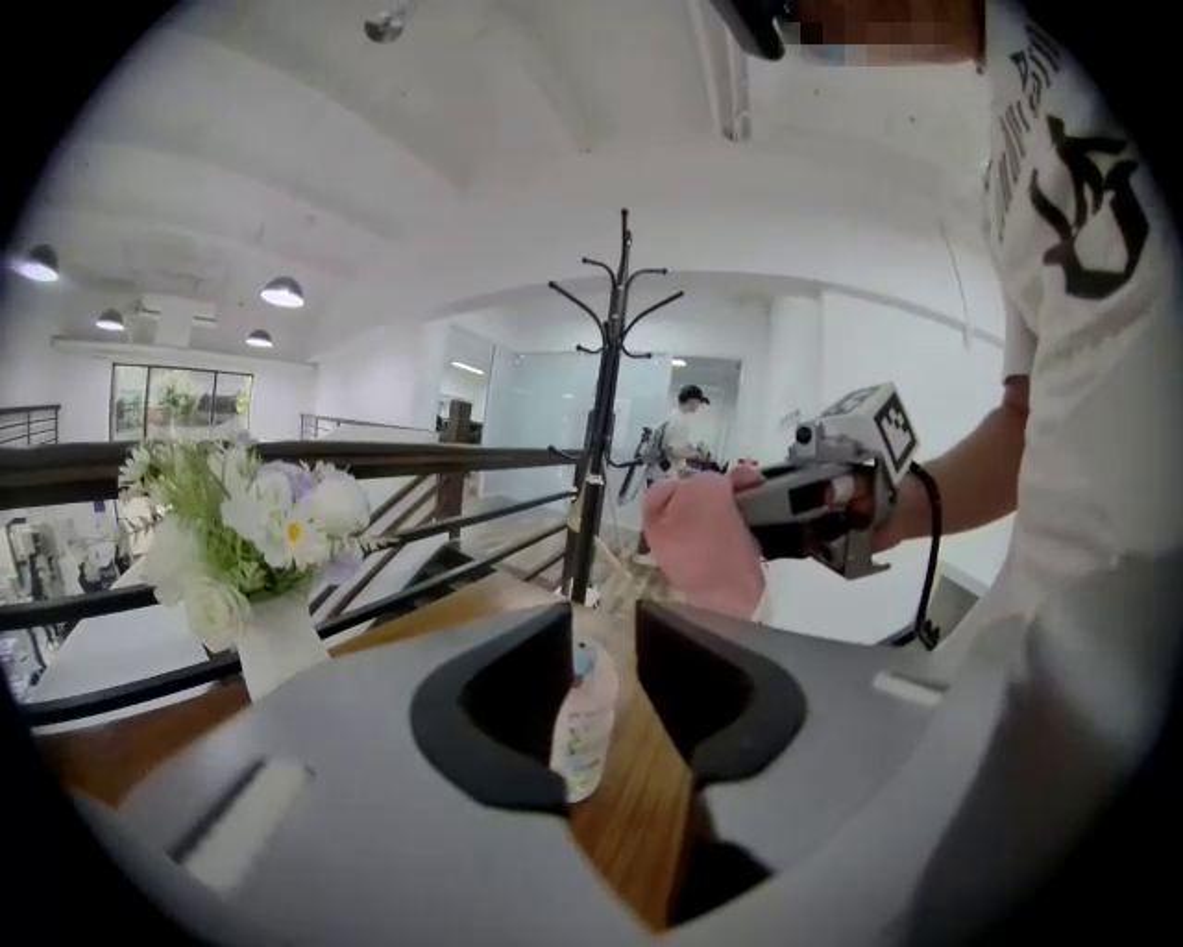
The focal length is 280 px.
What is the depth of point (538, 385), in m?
3.977
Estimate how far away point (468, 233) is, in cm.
207.1
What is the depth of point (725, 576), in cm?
17.1
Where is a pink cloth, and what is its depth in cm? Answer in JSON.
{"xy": [699, 541], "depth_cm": 18.1}
